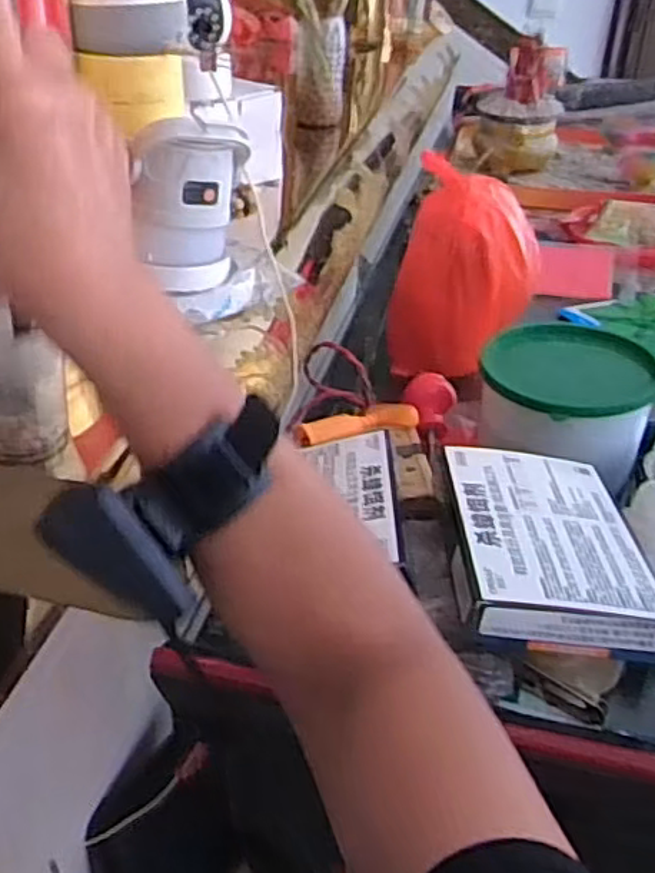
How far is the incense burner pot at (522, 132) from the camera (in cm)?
134.7
